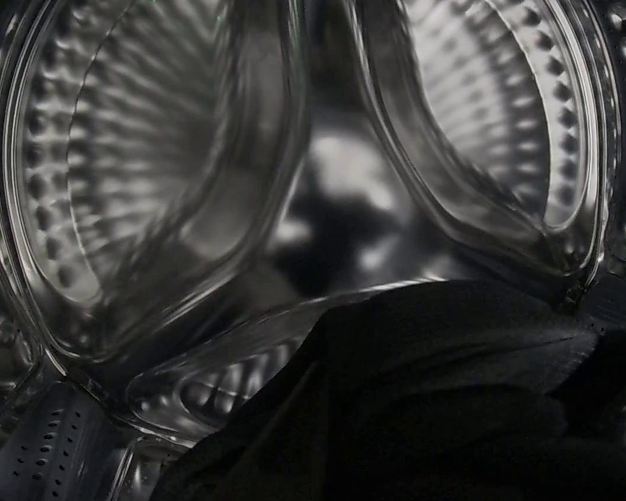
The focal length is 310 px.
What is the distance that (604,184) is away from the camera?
196 millimetres

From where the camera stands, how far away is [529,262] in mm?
202

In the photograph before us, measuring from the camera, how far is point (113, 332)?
8.43 inches

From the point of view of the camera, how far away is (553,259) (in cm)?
21.3

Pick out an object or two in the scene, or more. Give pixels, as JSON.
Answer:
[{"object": "drum", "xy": [139, 100]}]

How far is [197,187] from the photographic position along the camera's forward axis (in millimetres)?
151

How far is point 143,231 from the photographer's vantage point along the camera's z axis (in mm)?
161

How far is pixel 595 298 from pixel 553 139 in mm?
140

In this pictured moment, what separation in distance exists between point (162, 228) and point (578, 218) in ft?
1.036

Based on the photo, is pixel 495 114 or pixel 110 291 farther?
pixel 110 291

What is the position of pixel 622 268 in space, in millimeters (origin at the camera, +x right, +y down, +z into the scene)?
(264, 28, 188)

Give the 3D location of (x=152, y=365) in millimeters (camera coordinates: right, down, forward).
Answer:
(-123, 90, 222)

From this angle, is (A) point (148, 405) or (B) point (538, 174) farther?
(A) point (148, 405)

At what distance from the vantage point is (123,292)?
0.202 m

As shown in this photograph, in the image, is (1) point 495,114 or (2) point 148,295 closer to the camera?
(1) point 495,114

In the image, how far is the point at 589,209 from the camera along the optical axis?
0.206 meters

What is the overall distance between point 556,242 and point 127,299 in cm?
33.7

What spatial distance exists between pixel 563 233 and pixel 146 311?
33.5 cm
